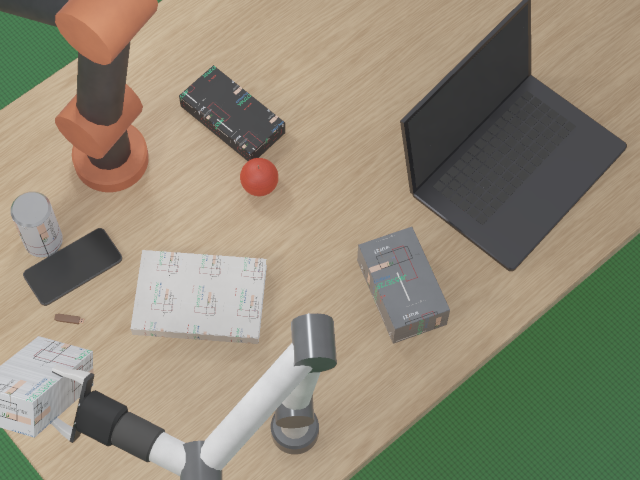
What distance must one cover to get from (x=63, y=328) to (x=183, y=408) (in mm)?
247

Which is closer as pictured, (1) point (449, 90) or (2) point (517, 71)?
(1) point (449, 90)

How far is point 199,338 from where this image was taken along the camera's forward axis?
224.4cm

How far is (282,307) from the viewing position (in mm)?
2275

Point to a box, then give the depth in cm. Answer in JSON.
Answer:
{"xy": [38, 385], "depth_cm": 188.9}

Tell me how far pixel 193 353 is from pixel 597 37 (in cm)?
95.0

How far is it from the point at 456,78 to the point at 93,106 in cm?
59.1

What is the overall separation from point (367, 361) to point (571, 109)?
601 millimetres

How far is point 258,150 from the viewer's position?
7.796ft

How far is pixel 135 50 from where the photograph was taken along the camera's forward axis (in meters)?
2.498

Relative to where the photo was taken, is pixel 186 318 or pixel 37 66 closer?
pixel 186 318

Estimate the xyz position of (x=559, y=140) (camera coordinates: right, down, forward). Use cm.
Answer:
(42.1, -17.5, 240.2)

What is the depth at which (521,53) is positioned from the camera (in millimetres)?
2384

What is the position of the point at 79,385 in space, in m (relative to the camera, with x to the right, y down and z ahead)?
(-0.346, 0.209, 1.967)

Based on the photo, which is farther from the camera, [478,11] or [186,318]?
[478,11]

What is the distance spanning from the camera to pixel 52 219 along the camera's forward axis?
7.342 feet

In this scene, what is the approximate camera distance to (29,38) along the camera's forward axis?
11.150 ft

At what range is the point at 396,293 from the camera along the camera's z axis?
7.271 ft
